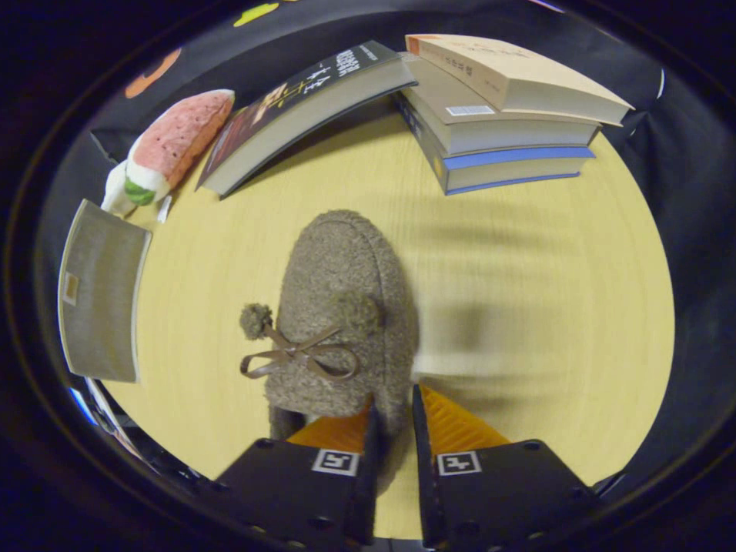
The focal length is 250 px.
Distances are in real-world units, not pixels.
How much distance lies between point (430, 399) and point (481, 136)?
7.84 inches

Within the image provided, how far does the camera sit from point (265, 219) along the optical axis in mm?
231

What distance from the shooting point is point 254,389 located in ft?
0.572

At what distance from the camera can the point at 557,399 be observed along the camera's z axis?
0.400 ft

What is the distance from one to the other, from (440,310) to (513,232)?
96 mm

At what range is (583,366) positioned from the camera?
12.5 centimetres

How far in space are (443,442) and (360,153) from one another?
27.6 centimetres

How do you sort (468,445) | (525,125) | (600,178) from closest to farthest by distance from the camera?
1. (468,445)
2. (525,125)
3. (600,178)

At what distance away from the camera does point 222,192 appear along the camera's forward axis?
250 millimetres

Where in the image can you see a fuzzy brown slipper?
(340, 307)

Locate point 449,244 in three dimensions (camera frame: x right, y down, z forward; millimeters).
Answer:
(62, -28, 182)

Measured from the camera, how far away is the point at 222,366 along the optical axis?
187 mm

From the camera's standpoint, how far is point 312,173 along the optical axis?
238 mm

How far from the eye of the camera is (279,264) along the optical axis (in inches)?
8.21

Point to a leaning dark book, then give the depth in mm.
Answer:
(302, 114), 171 mm

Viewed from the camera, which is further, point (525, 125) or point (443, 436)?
point (525, 125)

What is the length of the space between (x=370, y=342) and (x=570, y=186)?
25.1cm

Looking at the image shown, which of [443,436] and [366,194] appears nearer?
[443,436]

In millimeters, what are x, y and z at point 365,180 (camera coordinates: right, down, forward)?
(-5, -102, 218)
